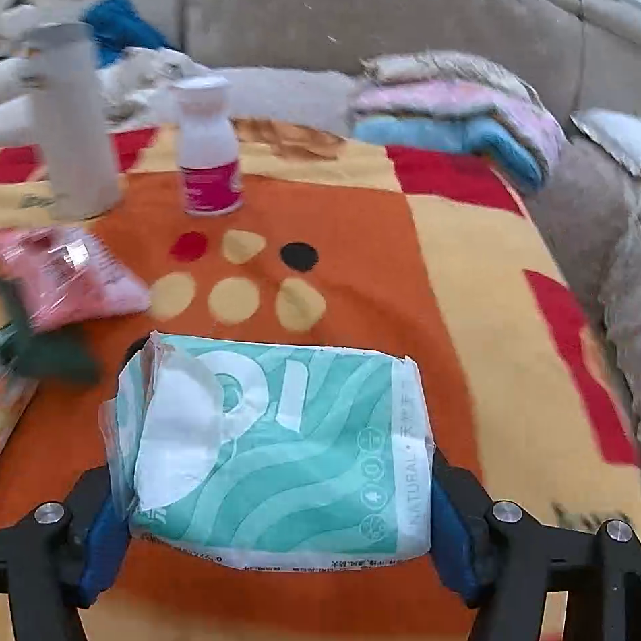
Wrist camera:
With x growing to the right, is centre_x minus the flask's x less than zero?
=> No.
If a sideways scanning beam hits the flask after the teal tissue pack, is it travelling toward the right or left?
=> Left.
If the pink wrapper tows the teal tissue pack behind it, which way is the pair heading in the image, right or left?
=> Left.
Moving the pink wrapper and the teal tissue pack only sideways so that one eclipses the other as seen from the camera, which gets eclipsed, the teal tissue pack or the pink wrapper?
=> The pink wrapper.
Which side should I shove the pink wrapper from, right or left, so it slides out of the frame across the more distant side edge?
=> Left.
